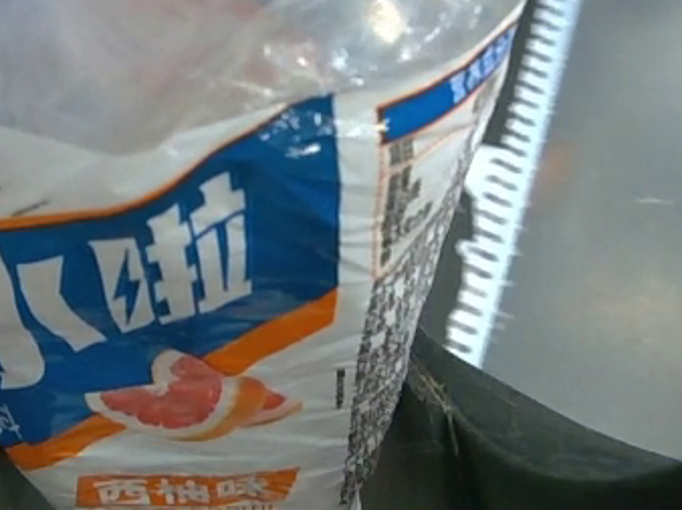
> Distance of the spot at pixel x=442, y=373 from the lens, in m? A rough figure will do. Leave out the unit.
0.10
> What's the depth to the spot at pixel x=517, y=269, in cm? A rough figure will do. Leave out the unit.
47
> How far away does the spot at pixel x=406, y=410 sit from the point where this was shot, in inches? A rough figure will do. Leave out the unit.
4
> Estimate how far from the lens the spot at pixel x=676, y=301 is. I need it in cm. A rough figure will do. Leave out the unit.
51
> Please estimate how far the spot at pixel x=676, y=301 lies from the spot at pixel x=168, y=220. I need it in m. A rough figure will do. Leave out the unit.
0.49
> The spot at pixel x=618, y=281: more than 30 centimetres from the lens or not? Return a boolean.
true
